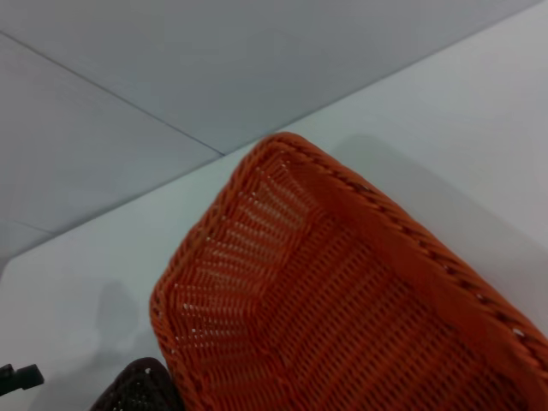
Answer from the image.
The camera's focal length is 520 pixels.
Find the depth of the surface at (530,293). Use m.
Roughly 0.327 meters
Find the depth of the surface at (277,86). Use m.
Roughly 0.482 meters
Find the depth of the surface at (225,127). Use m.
Roughly 0.550 meters
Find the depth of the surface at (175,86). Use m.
Roughly 0.488 meters
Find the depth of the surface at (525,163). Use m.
Roughly 0.359 meters
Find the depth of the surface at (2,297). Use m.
Roughly 0.857 meters
